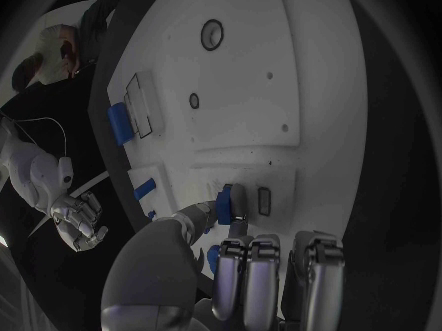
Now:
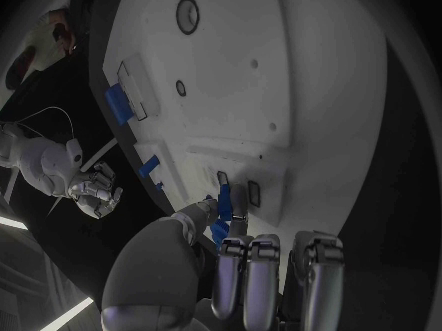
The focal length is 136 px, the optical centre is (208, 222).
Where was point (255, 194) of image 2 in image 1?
[265, 202]
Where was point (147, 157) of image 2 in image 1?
[142, 181]
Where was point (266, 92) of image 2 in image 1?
[279, 98]
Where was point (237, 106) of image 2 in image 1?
[251, 113]
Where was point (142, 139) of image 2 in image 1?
[138, 164]
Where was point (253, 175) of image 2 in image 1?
[263, 180]
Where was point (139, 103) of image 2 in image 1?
[145, 118]
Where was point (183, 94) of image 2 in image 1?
[196, 106]
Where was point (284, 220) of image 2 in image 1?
[293, 228]
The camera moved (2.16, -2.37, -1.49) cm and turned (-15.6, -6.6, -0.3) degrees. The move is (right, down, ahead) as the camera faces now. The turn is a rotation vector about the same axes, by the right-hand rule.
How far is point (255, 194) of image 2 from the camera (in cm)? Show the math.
Same point in image 1: (265, 202)
Lens distortion: too large to triangulate
Depth ≈ 11.5 cm
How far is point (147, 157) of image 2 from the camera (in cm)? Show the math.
Same point in image 1: (142, 181)
Lens distortion: too large to triangulate
Depth ≈ 25.7 cm
